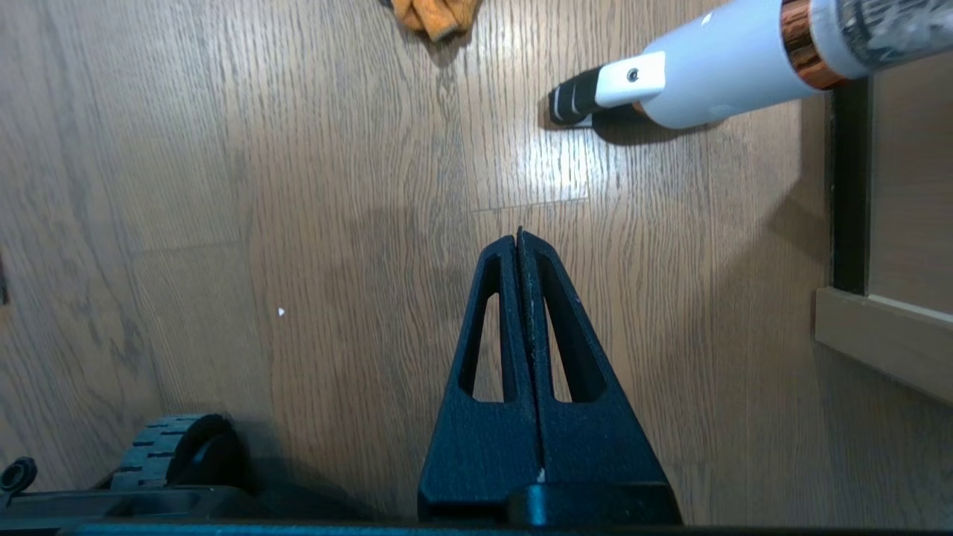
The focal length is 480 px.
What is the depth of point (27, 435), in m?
0.558
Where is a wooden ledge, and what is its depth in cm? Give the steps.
Pixel: (878, 336)
Edges: (878, 370), (896, 300)
Span in the image = sqrt((896 - 878)^2 + (370 - 300)^2) = 72 px
True span ≈ 6.7 cm
Distance from the camera = focal length * true span / span in the image = 480 * 6.7 / 72 = 44.7 cm
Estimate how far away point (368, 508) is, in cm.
55.9
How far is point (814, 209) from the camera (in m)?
0.504
